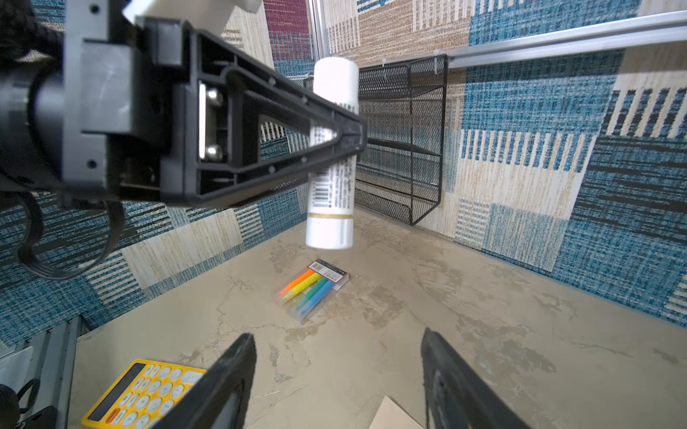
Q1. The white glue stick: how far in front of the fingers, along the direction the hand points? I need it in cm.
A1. 7.3 cm

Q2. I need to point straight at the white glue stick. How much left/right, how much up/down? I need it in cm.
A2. 0.1 cm left and 8.8 cm up

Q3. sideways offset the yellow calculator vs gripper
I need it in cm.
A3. 27.1 cm left

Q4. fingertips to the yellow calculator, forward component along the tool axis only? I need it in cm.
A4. 15.1 cm

